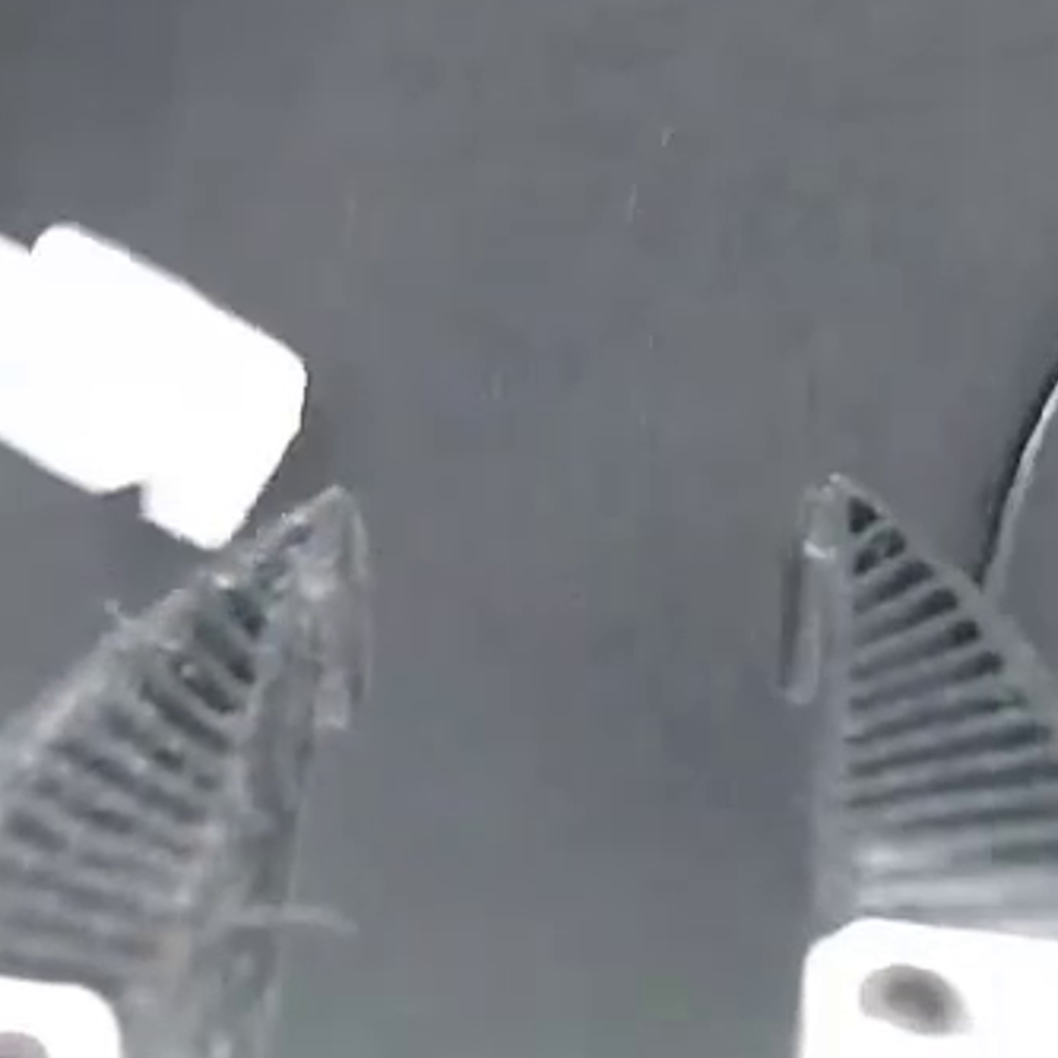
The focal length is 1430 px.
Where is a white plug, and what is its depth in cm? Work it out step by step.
Location: (115, 375)
Opposite edges: (58, 473), (173, 280)
Size in the image = √((173 − 58)² + (473 − 280)²) = 225 px
Physical size ≈ 3.8 cm
Depth = focal length × physical size / size in the image = 1430 × 3.8 / 225 = 24.2 cm
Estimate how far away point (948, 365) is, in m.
0.280
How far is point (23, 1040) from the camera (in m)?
0.073
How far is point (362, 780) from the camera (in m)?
0.265
